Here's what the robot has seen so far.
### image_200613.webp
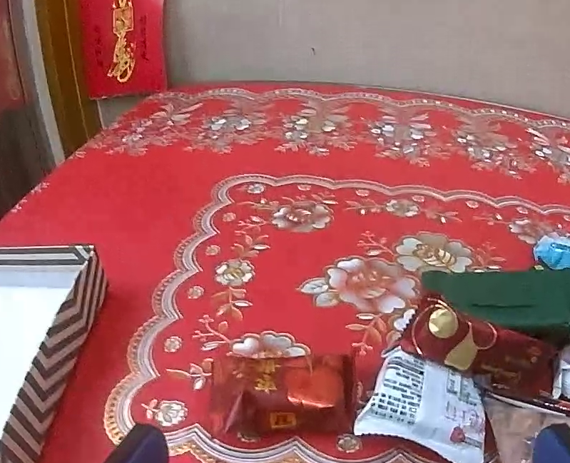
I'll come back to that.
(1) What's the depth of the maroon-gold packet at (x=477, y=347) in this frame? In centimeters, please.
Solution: ~19.4cm
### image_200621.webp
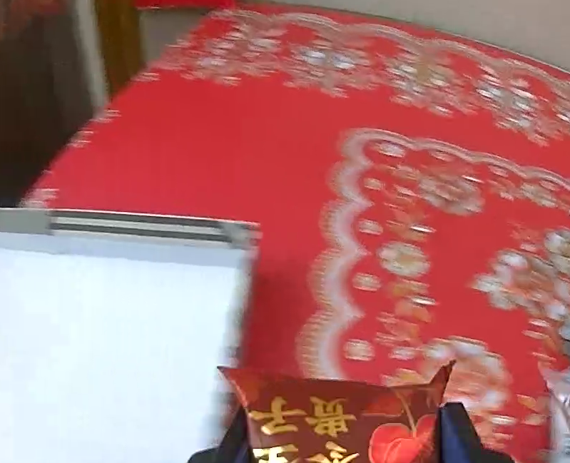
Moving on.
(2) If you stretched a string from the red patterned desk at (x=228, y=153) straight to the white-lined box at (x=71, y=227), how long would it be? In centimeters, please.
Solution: ~13.4cm
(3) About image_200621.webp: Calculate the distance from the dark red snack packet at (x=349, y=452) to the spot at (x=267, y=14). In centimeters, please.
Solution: ~58.1cm
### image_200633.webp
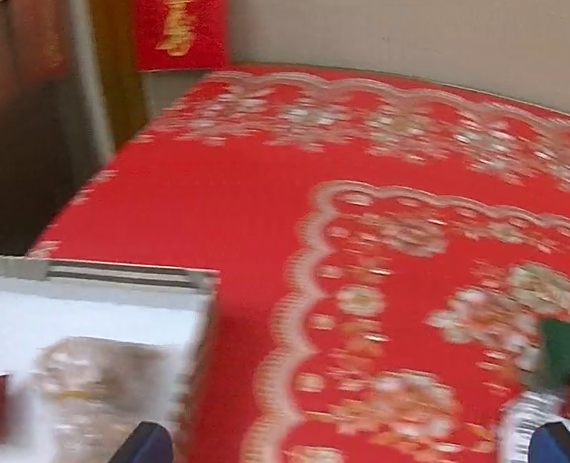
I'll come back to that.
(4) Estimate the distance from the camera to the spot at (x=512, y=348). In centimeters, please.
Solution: ~24.9cm
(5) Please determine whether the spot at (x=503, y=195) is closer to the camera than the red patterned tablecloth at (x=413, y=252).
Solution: No
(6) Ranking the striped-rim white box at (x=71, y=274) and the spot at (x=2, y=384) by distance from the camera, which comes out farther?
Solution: The striped-rim white box at (x=71, y=274)
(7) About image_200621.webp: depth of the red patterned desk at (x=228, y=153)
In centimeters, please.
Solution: ~33.0cm
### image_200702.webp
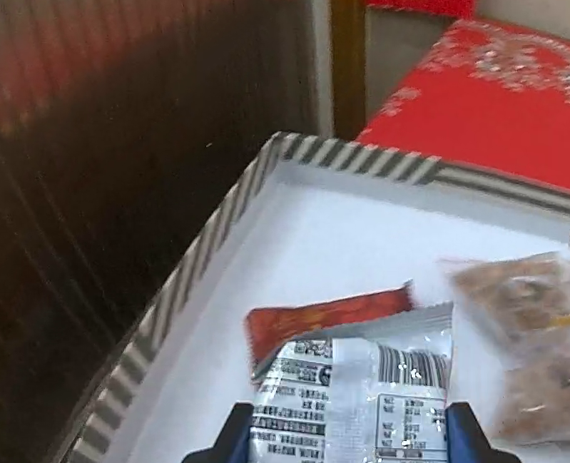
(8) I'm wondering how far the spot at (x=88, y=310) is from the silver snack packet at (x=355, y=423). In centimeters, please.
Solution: ~37.0cm
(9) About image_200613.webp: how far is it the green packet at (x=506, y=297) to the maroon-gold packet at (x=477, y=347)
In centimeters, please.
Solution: ~3.9cm
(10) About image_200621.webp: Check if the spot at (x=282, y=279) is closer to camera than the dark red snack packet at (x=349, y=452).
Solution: No
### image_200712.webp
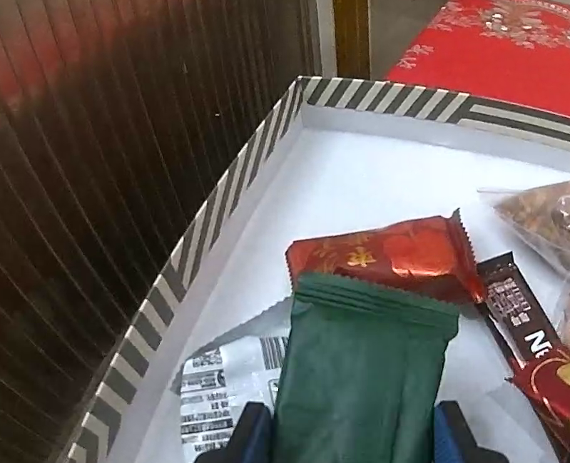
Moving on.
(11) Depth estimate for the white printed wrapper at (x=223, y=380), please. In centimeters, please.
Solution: ~13.2cm
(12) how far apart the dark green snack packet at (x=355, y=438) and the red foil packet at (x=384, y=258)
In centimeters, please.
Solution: ~7.1cm
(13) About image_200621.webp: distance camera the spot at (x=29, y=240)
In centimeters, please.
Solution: ~24.9cm
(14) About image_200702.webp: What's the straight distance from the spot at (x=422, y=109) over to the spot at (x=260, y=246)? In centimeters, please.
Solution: ~19.9cm
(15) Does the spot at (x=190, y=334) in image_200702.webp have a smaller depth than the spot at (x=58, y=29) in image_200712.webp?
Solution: Yes
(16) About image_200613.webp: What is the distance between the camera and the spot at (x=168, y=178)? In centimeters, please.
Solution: ~42.4cm
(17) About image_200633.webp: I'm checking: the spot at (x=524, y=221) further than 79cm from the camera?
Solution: No
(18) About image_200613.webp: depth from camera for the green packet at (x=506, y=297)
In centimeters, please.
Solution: ~21.4cm
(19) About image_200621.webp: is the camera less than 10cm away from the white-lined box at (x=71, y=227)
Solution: No
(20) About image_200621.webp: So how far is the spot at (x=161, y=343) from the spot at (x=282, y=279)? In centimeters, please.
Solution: ~7.8cm
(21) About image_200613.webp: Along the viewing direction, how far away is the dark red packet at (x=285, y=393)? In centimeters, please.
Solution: ~19.2cm
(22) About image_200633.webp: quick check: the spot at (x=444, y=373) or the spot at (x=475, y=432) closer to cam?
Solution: The spot at (x=475, y=432)
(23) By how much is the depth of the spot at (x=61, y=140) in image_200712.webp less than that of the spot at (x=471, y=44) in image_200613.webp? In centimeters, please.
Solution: 26.9cm
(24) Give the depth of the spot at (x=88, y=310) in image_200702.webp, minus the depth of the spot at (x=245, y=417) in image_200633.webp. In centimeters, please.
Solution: 17.9cm
